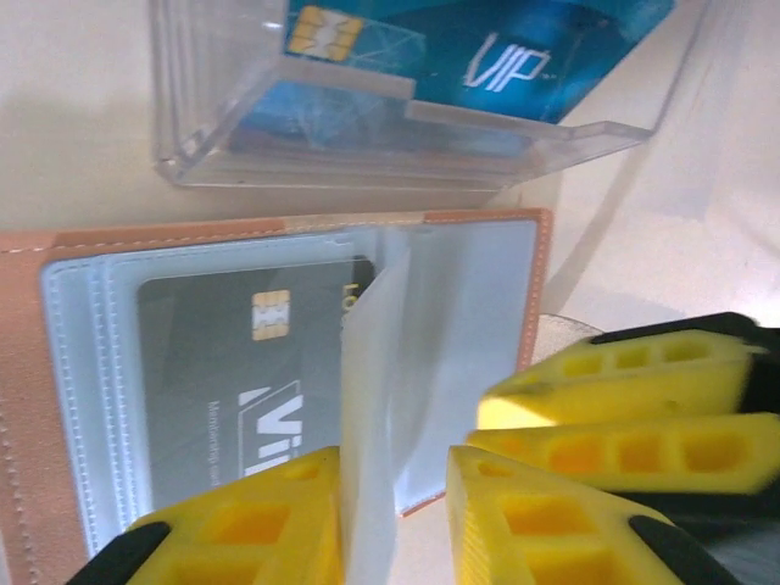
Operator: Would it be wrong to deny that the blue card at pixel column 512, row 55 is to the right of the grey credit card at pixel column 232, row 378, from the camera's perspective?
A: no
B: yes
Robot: B
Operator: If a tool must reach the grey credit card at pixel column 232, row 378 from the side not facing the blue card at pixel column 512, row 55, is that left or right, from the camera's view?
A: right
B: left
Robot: B
